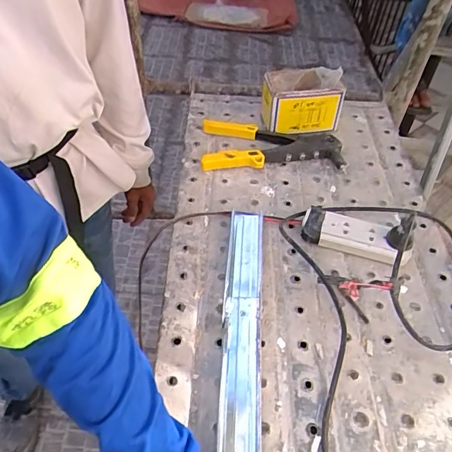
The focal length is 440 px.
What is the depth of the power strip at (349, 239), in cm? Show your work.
Edges: (302, 225), (397, 251)
Actual size ~ 14.9 cm
Apparent size = sqrt((397 - 302)**2 + (251 - 225)**2) = 98 px
Depth = focal length * actual size / apparent size = 440 * 14.9 / 98 = 66.9 cm
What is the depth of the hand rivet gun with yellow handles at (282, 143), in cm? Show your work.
Edges: (201, 158), (343, 158)
Actual size ~ 25.4 cm
Apparent size = 343 - 201 = 142 px
Depth = focal length * actual size / apparent size = 440 * 25.4 / 142 = 78.7 cm
